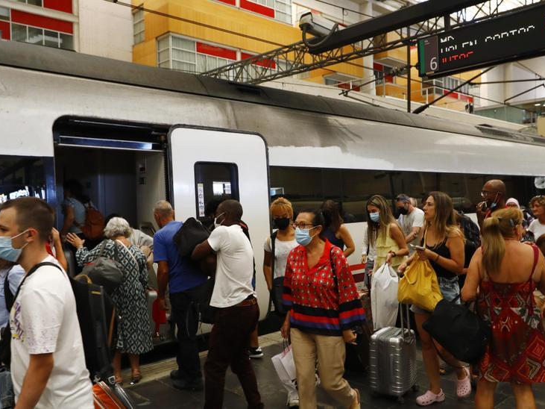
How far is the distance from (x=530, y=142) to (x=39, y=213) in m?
12.5

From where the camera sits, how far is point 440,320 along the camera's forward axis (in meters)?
3.60

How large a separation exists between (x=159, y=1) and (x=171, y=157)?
1405 cm

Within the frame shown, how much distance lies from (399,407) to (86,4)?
16.7 meters

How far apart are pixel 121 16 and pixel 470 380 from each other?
17122 millimetres

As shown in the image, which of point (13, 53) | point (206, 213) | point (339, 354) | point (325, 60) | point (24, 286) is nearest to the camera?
point (24, 286)

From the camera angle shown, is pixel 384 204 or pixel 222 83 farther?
pixel 222 83

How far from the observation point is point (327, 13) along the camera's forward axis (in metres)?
21.5

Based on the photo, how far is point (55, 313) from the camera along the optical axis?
217 cm

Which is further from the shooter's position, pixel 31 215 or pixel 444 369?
pixel 444 369

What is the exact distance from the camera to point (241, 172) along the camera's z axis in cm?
608

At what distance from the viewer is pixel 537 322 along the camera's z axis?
3.47 metres

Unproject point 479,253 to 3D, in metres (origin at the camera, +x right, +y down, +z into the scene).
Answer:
(1.35, 0.32, 3.55)

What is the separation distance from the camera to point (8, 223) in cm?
230

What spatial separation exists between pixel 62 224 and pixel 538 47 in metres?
5.36

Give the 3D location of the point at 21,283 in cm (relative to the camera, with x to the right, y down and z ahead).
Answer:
(-101, 32, 225)

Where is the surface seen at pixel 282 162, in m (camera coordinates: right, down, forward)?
(0.13, -0.51, 6.62)

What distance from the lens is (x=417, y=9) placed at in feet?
20.8

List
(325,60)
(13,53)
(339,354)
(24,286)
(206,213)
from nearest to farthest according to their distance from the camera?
(24,286)
(339,354)
(13,53)
(206,213)
(325,60)

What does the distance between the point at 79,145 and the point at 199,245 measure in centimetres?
148

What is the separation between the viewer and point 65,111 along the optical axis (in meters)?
4.87

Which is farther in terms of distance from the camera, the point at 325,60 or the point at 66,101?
the point at 325,60

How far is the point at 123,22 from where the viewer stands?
60.8 feet
